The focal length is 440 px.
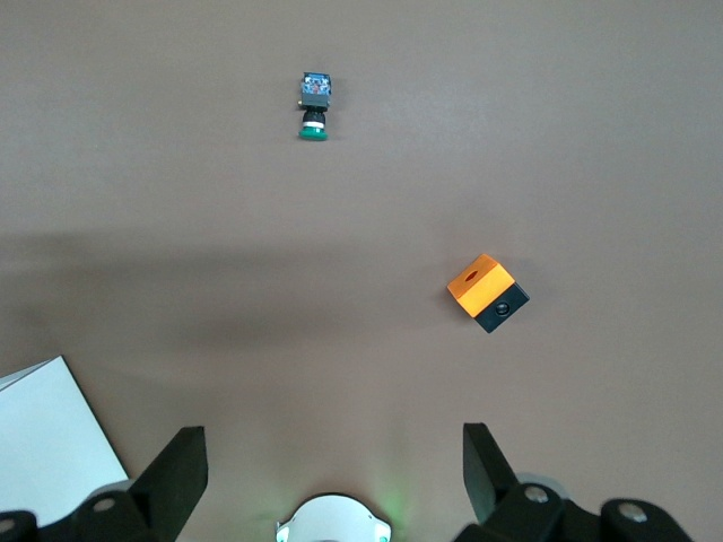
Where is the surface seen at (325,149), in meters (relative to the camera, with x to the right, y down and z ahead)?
(-0.052, -0.167, 0.593)

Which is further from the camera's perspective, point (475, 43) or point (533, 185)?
point (533, 185)

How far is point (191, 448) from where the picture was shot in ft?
0.448

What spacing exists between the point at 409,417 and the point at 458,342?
0.144 meters

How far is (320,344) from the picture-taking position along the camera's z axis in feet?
2.157

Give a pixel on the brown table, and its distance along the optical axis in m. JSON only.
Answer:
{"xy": [586, 136], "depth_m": 0.589}

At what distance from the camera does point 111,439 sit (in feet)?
2.268

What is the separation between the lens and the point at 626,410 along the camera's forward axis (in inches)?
27.00

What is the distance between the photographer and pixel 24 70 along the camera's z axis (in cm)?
56.8

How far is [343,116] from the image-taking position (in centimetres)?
58.3

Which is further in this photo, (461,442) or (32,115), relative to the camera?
(461,442)

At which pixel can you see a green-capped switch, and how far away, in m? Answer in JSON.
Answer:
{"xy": [314, 105], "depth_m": 0.558}

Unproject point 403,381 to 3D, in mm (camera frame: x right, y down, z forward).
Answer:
(61, 167, 672)

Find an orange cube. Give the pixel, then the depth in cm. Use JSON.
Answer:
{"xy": [487, 291], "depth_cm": 56.1}

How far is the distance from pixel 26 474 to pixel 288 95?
0.576 meters

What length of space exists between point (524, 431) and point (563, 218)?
34.1cm

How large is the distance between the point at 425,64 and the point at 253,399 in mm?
543

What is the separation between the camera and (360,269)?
63.1cm

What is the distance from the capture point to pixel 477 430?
0.456 ft

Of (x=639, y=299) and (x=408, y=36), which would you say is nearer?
(x=408, y=36)
